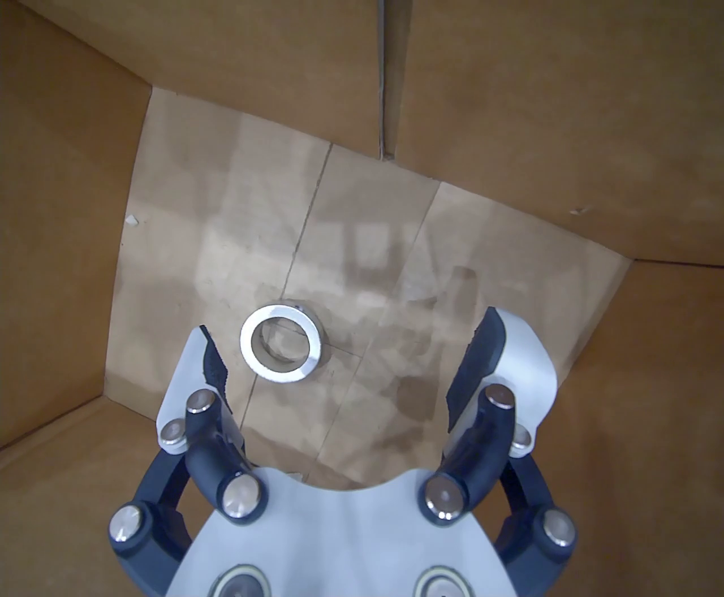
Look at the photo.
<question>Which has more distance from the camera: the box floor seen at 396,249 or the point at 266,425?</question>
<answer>Looking at the point at 266,425 and the box floor seen at 396,249, the one further back is the point at 266,425.</answer>
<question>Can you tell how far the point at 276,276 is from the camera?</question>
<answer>Relative to the camera, the point at 276,276 sits at a depth of 16.9 cm.</answer>
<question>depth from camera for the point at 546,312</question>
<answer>The range from the camera to the point at 546,312 is 15.6 cm.</answer>
